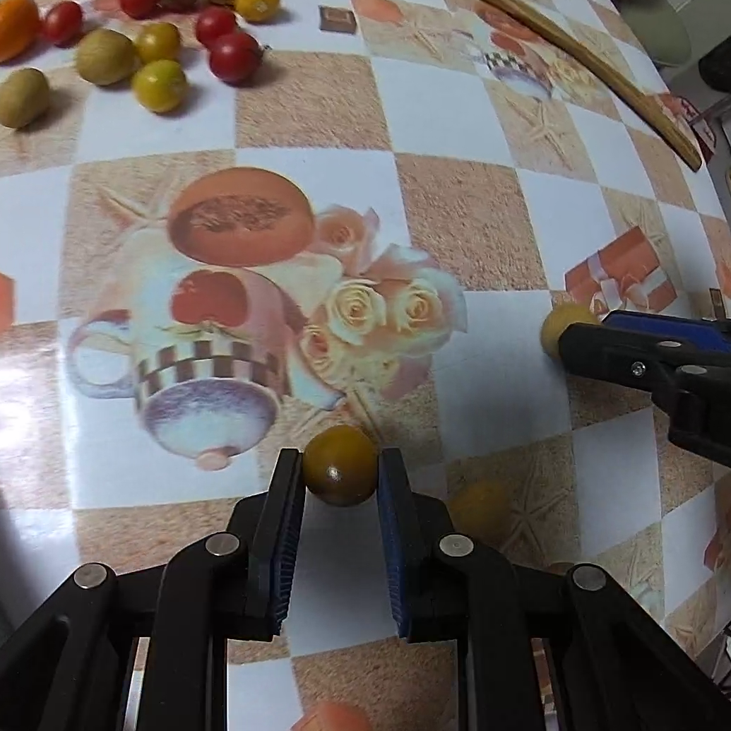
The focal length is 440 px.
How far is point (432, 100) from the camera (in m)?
0.185
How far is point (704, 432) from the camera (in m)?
0.066
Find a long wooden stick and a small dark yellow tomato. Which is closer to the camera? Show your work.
Long wooden stick: at (539, 25), depth ≈ 22.1 cm
Small dark yellow tomato: at (340, 465), depth ≈ 11.2 cm
Depths: 11.2 < 22.1
Closer to the camera: small dark yellow tomato
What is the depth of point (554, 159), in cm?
20.0
